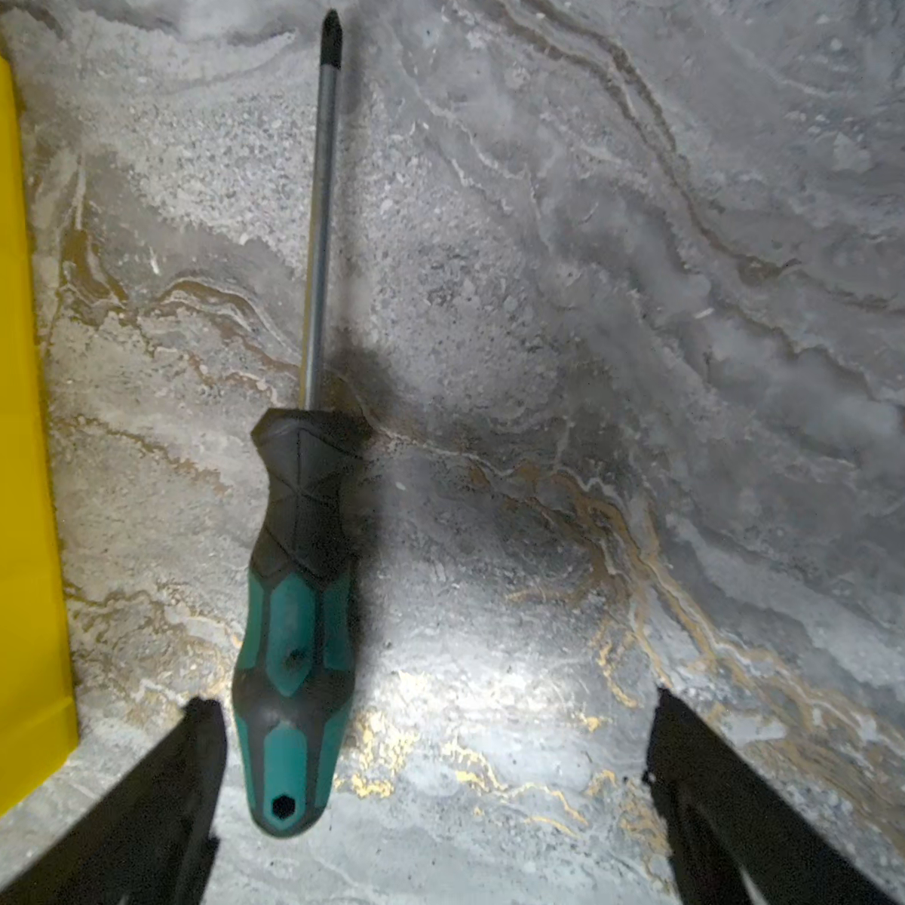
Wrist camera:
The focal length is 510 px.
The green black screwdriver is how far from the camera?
I'd estimate 12.8 centimeters.

